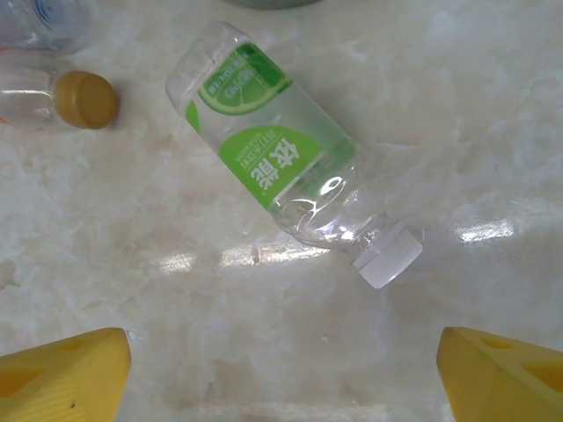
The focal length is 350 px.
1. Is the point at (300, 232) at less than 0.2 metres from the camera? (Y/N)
Y
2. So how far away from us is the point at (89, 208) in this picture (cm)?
around 28.5 centimetres
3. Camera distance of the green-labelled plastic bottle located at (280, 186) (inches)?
around 6.6 inches
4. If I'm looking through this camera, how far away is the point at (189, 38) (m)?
around 0.251 metres
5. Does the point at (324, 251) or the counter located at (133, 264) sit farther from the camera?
the counter located at (133, 264)
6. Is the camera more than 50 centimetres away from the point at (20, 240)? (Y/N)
N
